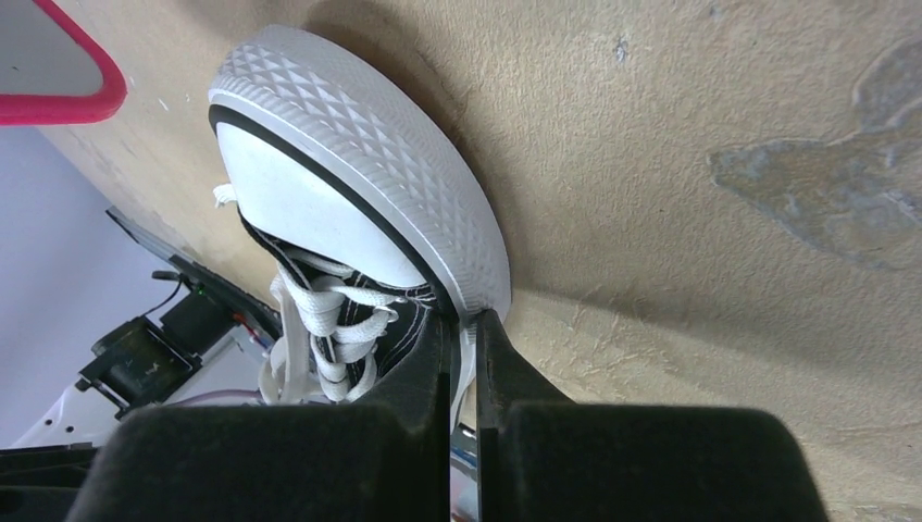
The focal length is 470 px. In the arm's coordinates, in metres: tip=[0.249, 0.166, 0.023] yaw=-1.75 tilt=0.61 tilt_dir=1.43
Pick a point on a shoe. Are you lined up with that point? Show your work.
Shoe: at (353, 189)
Where the gripper would land if it went straight down: (495, 279)
Gap right in the image ≈ -0.019 m
Gap up in the image ≈ 0.055 m
Image right, in the arm's axes = (cos(yaw), sin(yaw)) = (cos(-1.75), sin(-1.75)) = (-0.178, -0.984)
Image up, in the arm's axes = (-sin(yaw), cos(yaw)) = (0.984, -0.178)
Move = gap right × image right + gap up × image up = -0.019 × (-0.178, -0.984) + 0.055 × (0.984, -0.178) = (0.058, 0.009) m
Goal = tip + move = (0.249, 0.166) + (0.058, 0.009) = (0.307, 0.175) m
Length of the move = √(0.058² + 0.009²) = 0.059 m
Lined up (within 0.02 m)? 0.059 ≥ 0.02, so no
